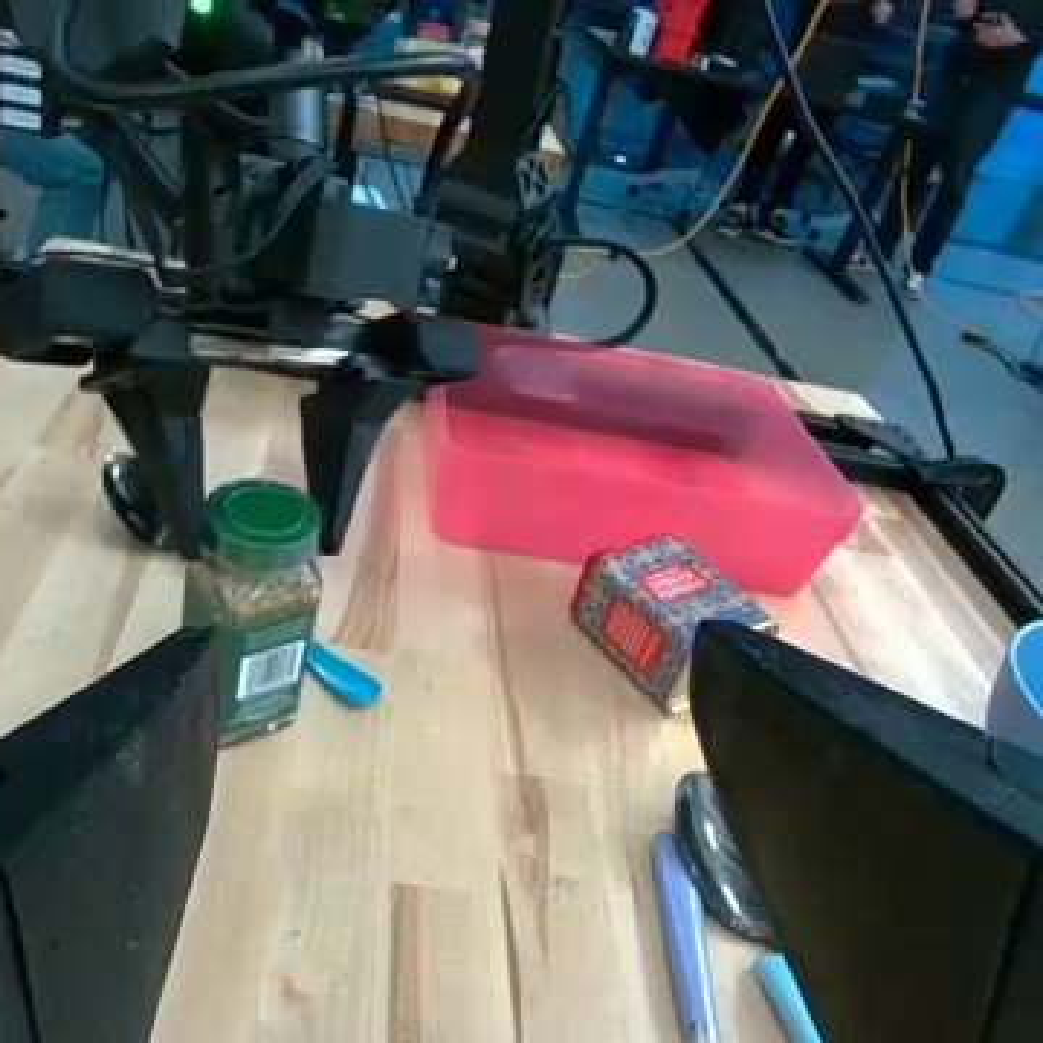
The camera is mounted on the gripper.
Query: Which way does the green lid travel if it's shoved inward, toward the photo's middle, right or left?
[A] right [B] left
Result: A
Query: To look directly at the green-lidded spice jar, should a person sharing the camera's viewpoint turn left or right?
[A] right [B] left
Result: B
